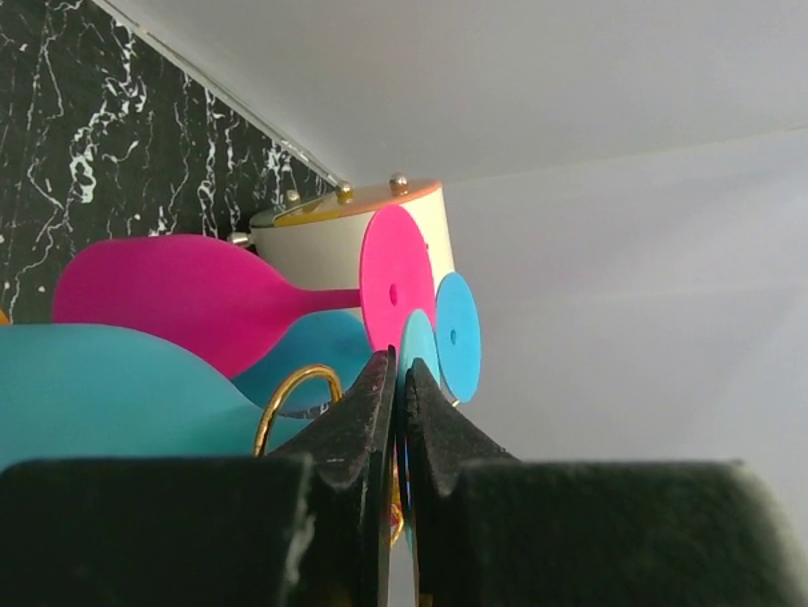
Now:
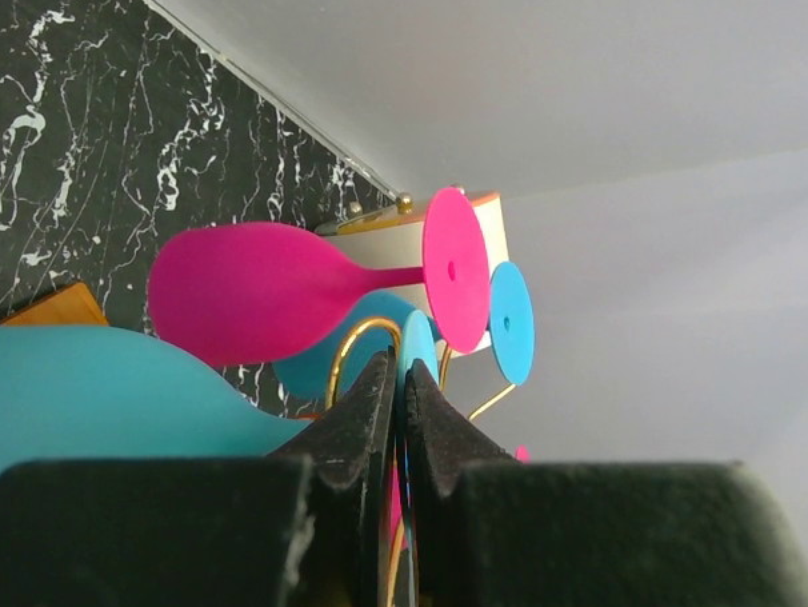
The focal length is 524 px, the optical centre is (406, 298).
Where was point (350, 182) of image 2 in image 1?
[286, 166]
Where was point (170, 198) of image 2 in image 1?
[85, 189]
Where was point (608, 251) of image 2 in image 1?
[548, 238]
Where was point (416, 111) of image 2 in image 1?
[356, 94]
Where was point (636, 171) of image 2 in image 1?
[575, 159]
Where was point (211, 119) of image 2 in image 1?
[131, 100]
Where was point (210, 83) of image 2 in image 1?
[128, 60]
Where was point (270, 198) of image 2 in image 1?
[200, 186]
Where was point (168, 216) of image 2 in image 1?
[84, 210]
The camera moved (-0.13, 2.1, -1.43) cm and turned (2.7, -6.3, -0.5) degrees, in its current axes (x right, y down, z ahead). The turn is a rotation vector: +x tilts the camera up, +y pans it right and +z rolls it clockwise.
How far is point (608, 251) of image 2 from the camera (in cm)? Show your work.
Match in image 1: (548, 238)
Lens distortion: small
Corrected for the turn = (548, 238) rotated by (-2.7, 6.3, 0.5) degrees = (612, 263)
Shift in y = 263 − 251 = 12 px
Pixels from centre = 263 − 298 = -35 px
Depth = (focal length × move down − pixels from centre × move ahead) / shift = (524 × 2.1 − (-35) × (-1.43)) / 12 = (1100.4 − 50.05) / 12 = 1050.35 / 12 = 87.5 cm
